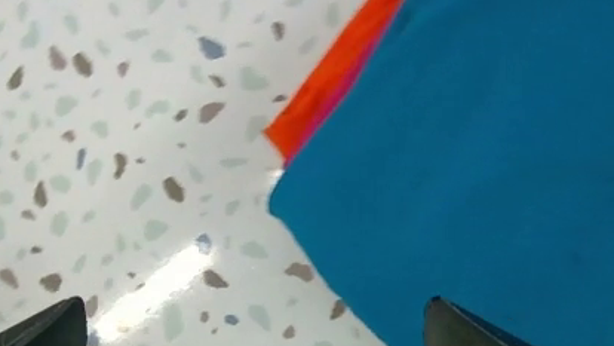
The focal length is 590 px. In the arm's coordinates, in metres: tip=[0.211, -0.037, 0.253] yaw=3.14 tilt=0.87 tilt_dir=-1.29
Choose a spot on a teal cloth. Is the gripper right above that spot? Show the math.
Teal cloth: at (515, 165)
Spot straight below the gripper: (359, 250)
Offset right in the image ≈ 0.079 m
Offset up in the image ≈ 0.045 m
Image right, in the arm's axes = (cos(yaw), sin(yaw)) = (cos(3.14), sin(3.14)) = (-1.000, 0.002)
Image up, in the arm's axes = (-sin(yaw), cos(yaw)) = (-0.002, -1.000)
Move = offset right × image right + offset up × image up = 0.079 × (-1.000, 0.002) + 0.045 × (-0.002, -1.000) = (-0.079, -0.045) m
Goal = tip + move = (0.211, -0.037) + (-0.079, -0.045) = (0.132, -0.082) m
Length of the move = √((-0.079)² + (-0.045)²) = 0.091 m
Lined up (within 0.02 m)? 0.091 ≥ 0.02, so no
